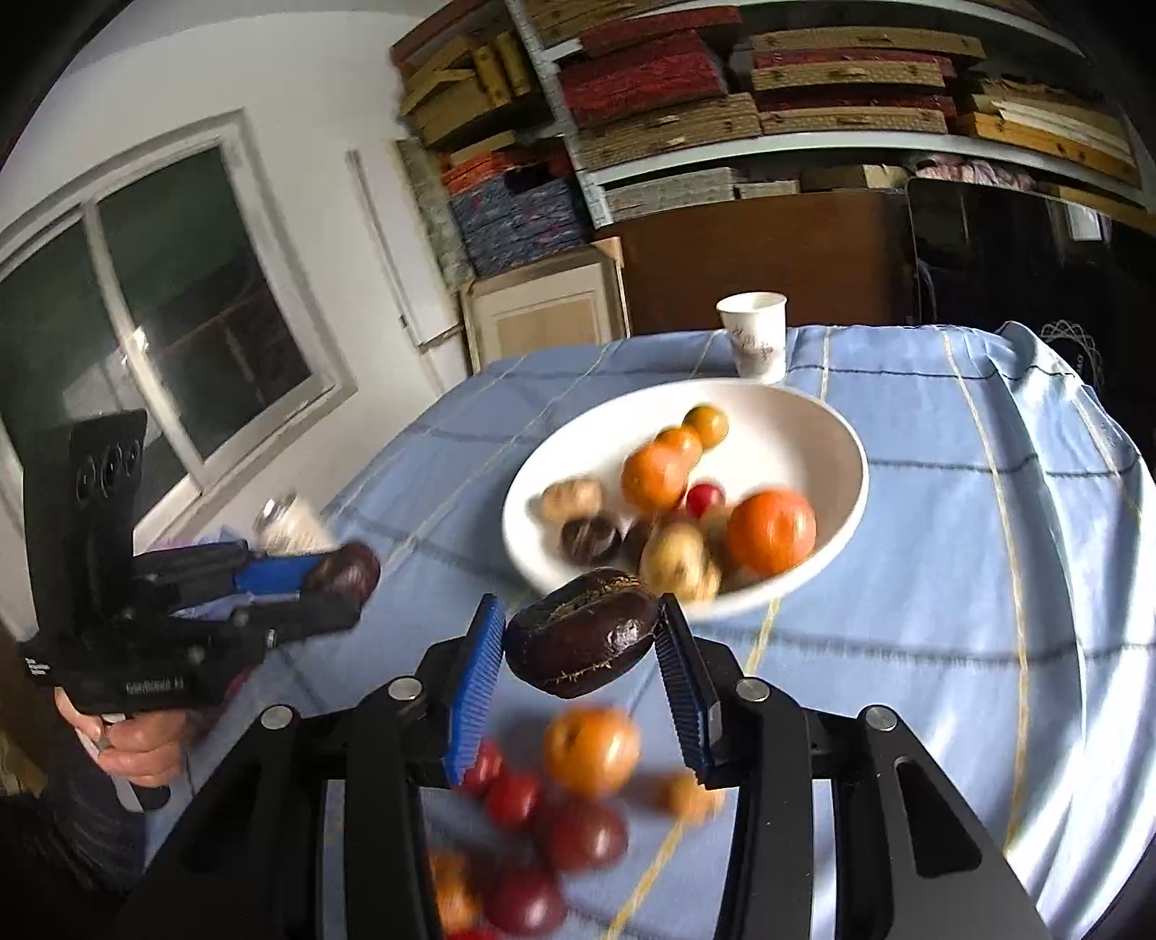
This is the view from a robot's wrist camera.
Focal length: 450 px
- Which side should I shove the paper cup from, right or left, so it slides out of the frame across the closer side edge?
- Left.
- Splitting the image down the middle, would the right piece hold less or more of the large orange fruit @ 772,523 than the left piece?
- More.
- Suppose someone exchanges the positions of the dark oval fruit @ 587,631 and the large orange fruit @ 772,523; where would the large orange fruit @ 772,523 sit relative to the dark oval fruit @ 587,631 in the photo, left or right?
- Left.
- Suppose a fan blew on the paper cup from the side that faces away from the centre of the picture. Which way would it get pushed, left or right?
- Left.
